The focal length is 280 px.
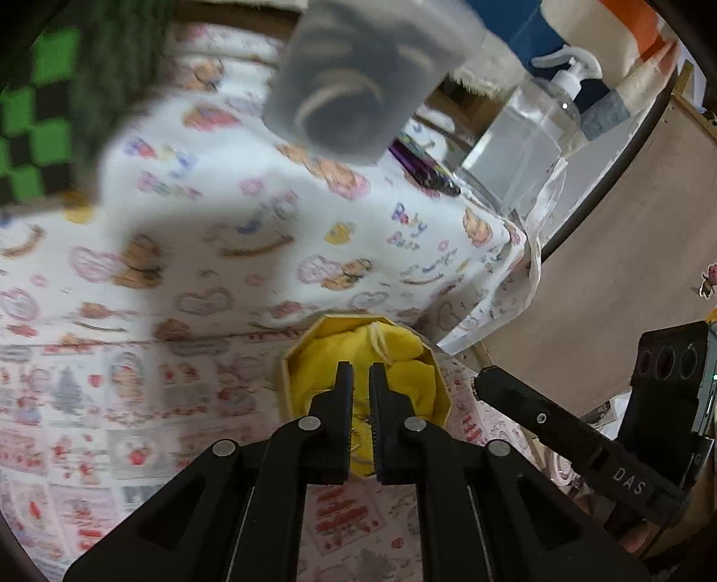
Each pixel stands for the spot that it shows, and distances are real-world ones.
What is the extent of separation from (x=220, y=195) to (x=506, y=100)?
24.6cm

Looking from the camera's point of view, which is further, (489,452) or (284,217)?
(284,217)

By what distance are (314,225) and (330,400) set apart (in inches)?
3.35

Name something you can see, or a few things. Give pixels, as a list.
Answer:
- yellow box (365, 358)

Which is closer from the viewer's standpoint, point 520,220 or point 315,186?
point 315,186

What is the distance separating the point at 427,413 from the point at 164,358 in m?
0.20

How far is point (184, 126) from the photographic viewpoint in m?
0.09

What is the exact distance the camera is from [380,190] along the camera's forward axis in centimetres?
13.3

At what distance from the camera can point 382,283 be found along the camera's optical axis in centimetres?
21.0

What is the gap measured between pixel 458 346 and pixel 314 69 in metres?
0.40

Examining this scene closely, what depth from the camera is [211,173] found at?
0.09m

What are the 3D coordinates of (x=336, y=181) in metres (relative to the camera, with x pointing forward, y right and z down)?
(0.118, -0.009, -0.054)

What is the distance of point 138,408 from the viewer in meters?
0.13

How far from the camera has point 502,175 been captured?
222 mm

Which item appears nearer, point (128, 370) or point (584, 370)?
point (128, 370)

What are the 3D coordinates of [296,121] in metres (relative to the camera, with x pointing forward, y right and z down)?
(0.109, -0.028, -0.084)

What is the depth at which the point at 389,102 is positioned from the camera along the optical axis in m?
0.11

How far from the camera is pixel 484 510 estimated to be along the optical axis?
0.05 metres
